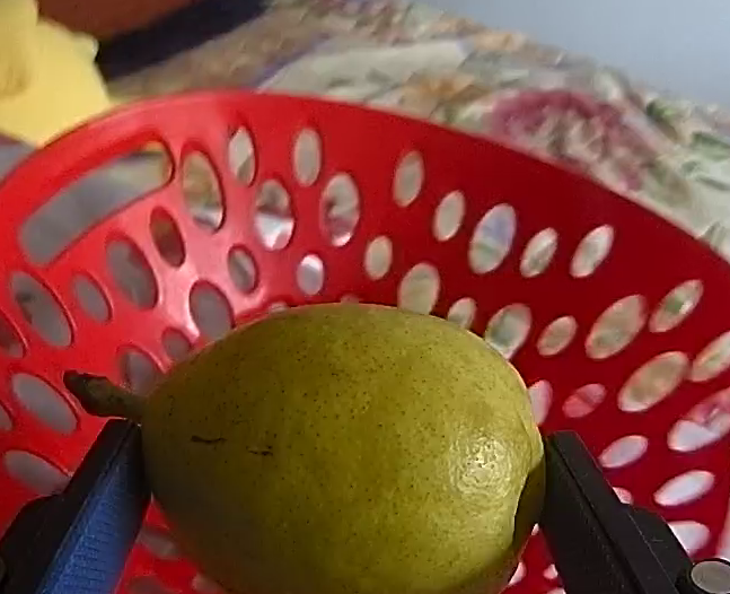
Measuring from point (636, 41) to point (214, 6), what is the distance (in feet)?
4.024

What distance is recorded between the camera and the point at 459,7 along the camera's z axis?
1.982m

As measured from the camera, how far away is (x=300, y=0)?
1.230 m

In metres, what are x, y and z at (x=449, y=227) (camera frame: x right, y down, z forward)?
(0.034, -0.028, 0.281)

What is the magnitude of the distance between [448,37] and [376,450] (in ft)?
3.950

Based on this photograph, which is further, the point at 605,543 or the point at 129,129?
the point at 129,129

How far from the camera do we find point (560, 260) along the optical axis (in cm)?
26.1

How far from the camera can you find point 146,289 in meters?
0.245

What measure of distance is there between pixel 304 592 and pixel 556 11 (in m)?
2.030

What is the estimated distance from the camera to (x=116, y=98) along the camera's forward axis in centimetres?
85.0

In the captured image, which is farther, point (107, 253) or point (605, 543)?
point (107, 253)

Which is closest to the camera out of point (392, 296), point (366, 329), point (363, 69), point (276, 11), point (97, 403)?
point (366, 329)

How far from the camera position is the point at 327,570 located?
92mm

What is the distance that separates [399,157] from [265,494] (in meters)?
0.201

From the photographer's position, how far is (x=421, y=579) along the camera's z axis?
0.091 m

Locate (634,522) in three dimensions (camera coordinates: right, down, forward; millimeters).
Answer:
(38, 32, 88)

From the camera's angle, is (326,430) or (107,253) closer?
(326,430)

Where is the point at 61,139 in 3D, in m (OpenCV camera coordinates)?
(-0.098, -0.050, 0.206)

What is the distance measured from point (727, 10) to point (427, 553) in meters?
1.946

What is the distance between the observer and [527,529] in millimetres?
100

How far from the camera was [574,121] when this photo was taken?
39.87 inches

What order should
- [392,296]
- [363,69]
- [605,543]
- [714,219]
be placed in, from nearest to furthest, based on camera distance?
[605,543] < [392,296] < [714,219] < [363,69]

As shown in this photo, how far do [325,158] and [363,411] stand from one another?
0.621 ft
